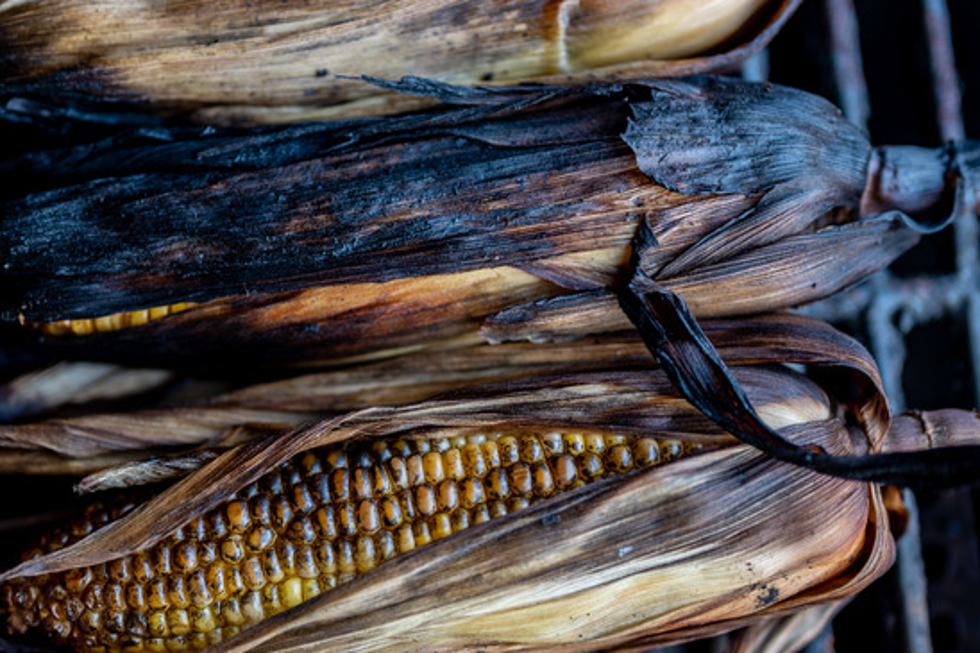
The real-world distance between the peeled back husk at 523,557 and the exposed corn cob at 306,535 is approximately 5 centimetres.
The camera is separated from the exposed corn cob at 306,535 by 27 centimetres.
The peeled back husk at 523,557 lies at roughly 26 centimetres from the camera.
